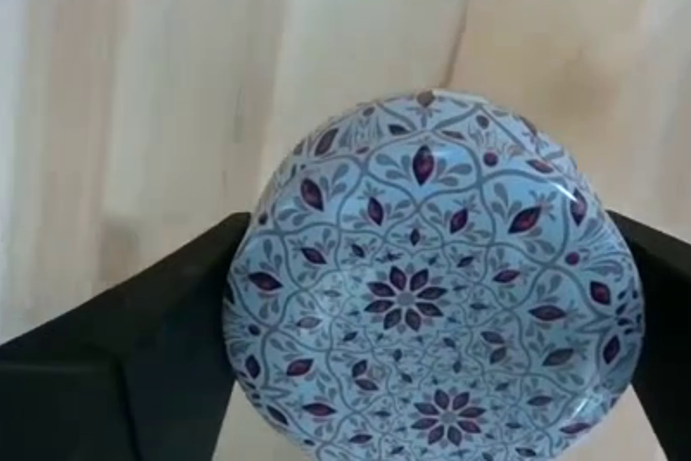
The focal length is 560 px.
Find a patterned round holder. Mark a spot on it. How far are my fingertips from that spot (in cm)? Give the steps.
Where the fingertips would meet: at (436, 243), depth ~ 10.9 cm
Patterned round holder: at (436, 325), depth ~ 8.4 cm
Ahead = object depth - fingertip depth = 8.4 - 10.9 = -2.5 cm
Right of the fingertips ~ -0.2 cm
Down from the fingertips ~ 0.8 cm
Total distance = sqrt(ahead**2 + right**2 + down**2) = sqrt((-2.5)**2 + (-0.2)**2 + 0.8**2) = 2.6 cm
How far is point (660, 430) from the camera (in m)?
0.09
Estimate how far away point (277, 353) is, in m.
0.09
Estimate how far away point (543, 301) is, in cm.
8.1
